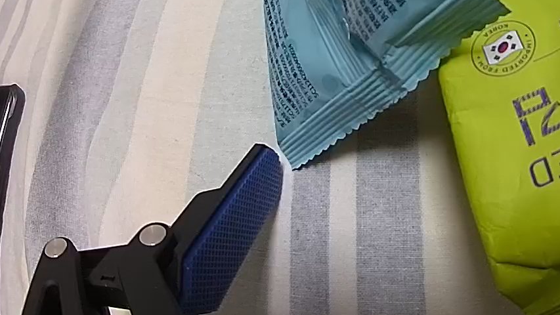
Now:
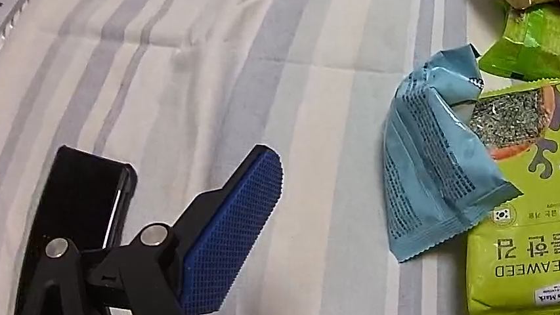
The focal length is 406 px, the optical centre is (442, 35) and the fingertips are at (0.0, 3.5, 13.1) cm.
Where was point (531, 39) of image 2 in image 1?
out of view
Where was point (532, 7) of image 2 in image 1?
out of view
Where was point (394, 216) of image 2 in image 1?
[276, 84]
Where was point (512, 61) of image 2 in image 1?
out of view
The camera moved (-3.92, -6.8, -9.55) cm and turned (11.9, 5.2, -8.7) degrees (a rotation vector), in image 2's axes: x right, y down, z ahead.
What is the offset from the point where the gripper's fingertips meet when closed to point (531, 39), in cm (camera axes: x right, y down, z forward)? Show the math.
Same point in image 1: out of view, so can't triangulate
Estimated depth ≈ 28.1 cm
Right of the camera = (x - centre x) × depth / focal length = (531 - 442) × 28.1 / 406 = 6.2 cm
Down from the camera = (y - centre y) × depth / focal length = (39 - 35) × 28.1 / 406 = 0.3 cm
From the fingertips = (right, down, depth) - fingertips = (6.2, 0.3, 28.1) - (0.0, 3.5, 13.1) = (6.2, -3.2, 15.0) cm
Between the fingers? no
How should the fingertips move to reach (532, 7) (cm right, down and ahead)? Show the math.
Same point in image 1: out of view, so can't triangulate
Estimated depth ≈ 30.7 cm
Right of the camera = (x - centre x) × depth / focal length = (532 - 442) × 30.7 / 406 = 6.8 cm
Down from the camera = (y - centre y) × depth / focal length = (7 - 35) × 30.7 / 406 = -2.1 cm
From the fingertips = (right, down, depth) - fingertips = (6.8, -2.1, 30.7) - (0.0, 3.5, 13.1) = (6.8, -5.6, 17.6) cm
Between the fingers? no
